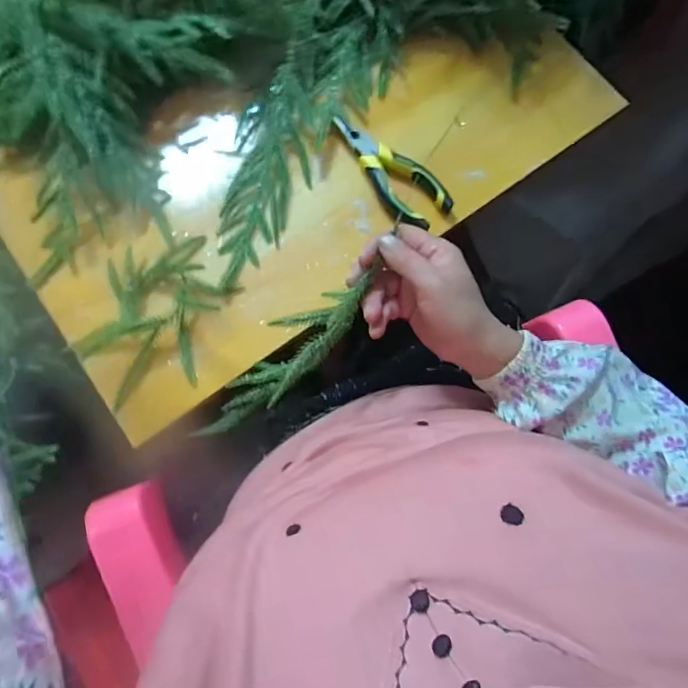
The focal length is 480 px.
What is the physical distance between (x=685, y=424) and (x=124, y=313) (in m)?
0.46

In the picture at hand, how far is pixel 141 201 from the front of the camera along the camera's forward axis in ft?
1.46

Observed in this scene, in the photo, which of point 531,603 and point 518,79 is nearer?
point 531,603

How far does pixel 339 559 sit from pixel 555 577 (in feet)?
0.35

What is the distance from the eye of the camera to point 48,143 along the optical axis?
0.42 meters

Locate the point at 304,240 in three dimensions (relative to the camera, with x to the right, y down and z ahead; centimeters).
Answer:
(-3.8, -9.9, 45.4)

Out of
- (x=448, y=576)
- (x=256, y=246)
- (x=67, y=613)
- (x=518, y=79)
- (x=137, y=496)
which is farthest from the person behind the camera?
(x=67, y=613)

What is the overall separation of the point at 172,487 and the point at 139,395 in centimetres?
9.5

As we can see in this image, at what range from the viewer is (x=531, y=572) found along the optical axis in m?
0.23

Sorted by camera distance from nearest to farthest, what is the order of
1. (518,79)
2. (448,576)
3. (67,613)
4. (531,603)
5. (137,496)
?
(531,603), (448,576), (137,496), (518,79), (67,613)

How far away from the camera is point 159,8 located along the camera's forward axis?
1.443 ft

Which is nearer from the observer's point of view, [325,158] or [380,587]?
[380,587]

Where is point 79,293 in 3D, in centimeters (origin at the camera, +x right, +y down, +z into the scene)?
(-24.2, -4.6, 43.5)

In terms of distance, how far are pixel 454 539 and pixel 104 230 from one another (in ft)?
1.30

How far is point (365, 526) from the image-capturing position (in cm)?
27.4

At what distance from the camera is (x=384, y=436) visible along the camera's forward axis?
356 millimetres

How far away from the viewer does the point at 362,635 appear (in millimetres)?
228

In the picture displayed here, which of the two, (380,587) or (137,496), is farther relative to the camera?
(137,496)

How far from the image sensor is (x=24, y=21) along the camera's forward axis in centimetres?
38.5

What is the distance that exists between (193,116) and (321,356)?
290mm

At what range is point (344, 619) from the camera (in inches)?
9.19

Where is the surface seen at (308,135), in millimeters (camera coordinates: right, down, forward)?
(-35, -207, 473)

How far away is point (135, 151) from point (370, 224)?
0.23 metres
